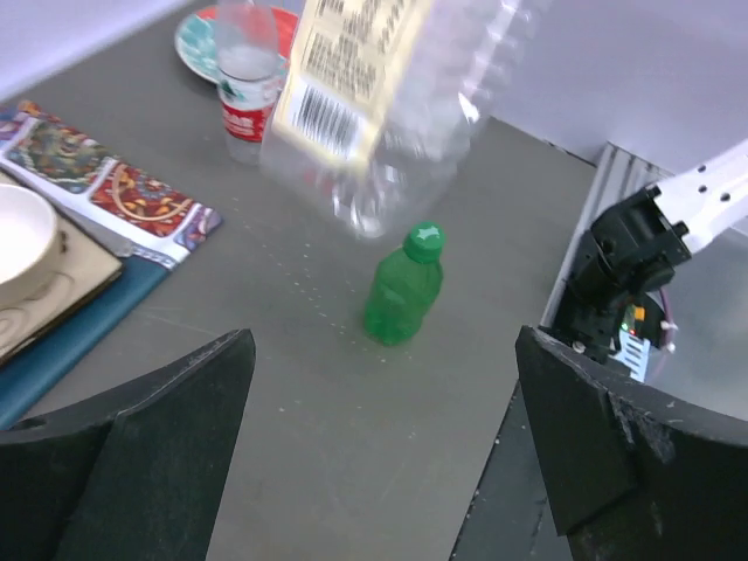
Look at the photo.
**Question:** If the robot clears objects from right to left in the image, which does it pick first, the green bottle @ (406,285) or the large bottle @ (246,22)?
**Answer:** The green bottle.

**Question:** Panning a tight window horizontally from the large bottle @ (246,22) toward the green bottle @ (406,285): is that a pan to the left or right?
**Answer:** Right.

